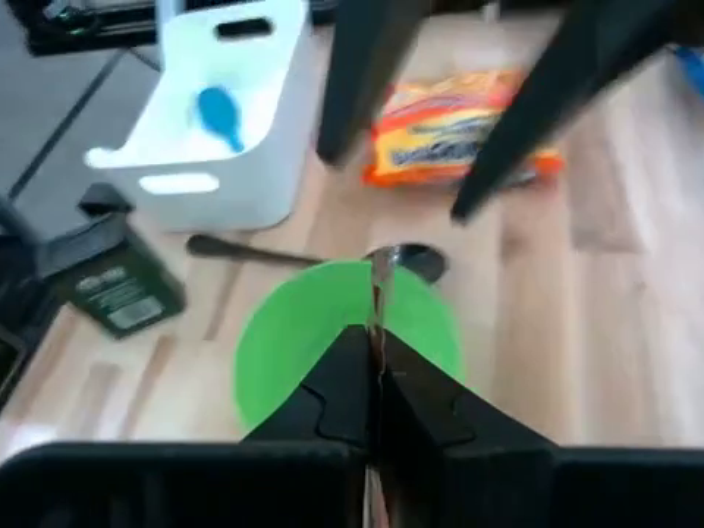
- the bowl at (294, 352) vs point (255, 434) nearer: point (255, 434)
- point (104, 370) distance from viewpoint: 321 mm
- viewer distance to point (220, 285): 345 mm
- depth of point (203, 387): 300 mm
- point (72, 97) camera depth: 2111 mm
- farther object (point (154, 78) | point (107, 352)): point (154, 78)
